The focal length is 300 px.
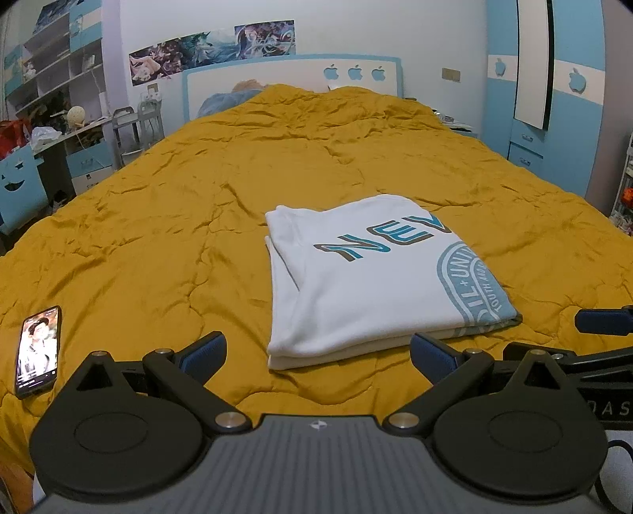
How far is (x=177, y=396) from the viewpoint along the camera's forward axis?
0.068 m

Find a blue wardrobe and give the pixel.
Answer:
[554,99]

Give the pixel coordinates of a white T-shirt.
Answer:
(364,284)

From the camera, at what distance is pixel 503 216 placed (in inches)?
18.46

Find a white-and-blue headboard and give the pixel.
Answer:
(292, 82)

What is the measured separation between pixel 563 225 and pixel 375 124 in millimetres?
1016

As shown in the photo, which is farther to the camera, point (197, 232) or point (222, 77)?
point (222, 77)

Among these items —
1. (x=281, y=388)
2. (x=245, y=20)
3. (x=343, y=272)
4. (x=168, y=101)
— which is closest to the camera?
(x=281, y=388)

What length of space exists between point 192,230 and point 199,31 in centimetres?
200.8

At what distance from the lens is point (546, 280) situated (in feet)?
0.948

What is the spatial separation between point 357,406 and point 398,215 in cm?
31.8

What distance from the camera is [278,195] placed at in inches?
23.03

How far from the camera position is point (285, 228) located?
1.242ft

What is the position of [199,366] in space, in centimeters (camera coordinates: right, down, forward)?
(-4.8, 4.2, 10.9)

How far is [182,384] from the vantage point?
0.073 m

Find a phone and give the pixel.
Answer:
(38, 350)

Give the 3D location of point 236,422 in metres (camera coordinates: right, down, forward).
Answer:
(-0.018, 0.037, 0.059)

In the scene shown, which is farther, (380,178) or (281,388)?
(380,178)

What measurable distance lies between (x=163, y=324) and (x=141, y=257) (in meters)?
0.185

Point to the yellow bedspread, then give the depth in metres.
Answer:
(166, 222), 0.504 metres

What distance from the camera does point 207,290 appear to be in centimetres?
30.9

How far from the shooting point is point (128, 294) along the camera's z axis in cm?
31.4
